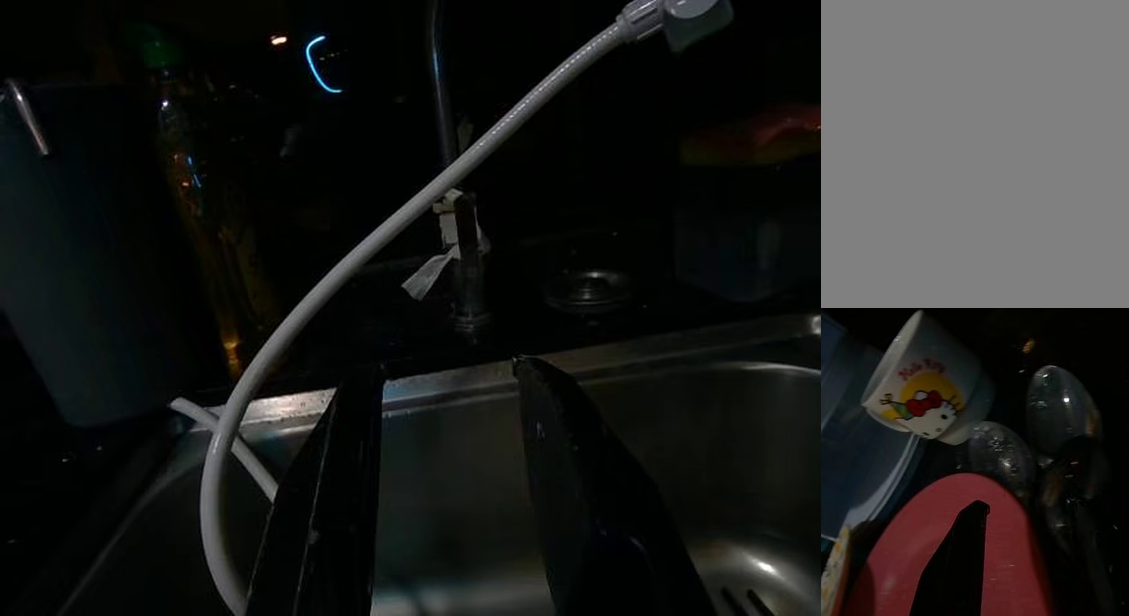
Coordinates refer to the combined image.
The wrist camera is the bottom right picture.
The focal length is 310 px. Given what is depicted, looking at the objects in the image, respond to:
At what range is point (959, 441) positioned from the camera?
0.263 metres

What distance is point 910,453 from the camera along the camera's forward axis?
0.314m

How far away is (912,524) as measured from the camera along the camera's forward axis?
24.0cm

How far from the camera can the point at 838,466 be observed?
0.402 metres

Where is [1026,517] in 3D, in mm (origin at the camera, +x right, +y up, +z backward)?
(23, -25, -137)

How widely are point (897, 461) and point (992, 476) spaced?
0.184 metres

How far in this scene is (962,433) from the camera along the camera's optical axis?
251 mm

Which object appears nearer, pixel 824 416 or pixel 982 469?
pixel 982 469

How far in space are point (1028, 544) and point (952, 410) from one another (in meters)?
0.131

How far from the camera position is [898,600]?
0.776 ft

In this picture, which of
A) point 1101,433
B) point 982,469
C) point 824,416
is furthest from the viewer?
point 824,416

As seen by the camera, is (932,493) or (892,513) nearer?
(932,493)

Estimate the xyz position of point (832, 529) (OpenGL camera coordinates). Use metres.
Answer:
(-0.172, -0.082, -0.395)

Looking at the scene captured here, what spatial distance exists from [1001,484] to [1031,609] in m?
0.069

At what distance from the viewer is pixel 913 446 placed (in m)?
0.316

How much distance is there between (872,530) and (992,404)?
0.629 ft

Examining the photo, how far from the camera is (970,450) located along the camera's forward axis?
199 millimetres

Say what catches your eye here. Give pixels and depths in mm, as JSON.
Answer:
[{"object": "white mug", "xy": [927, 379], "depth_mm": 215}]
